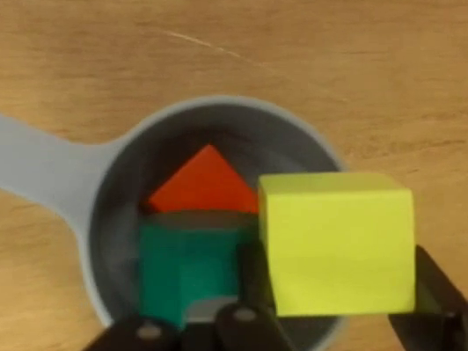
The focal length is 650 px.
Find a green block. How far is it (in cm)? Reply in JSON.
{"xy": [192, 240], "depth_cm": 18.2}
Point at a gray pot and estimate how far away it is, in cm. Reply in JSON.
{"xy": [90, 180], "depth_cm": 17.8}
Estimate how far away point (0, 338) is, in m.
0.230
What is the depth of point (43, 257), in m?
0.233
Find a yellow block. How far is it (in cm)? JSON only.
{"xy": [336, 215], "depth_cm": 15.4}
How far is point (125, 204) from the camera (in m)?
0.230
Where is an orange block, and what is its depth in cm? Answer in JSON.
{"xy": [207, 187], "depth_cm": 20.9}
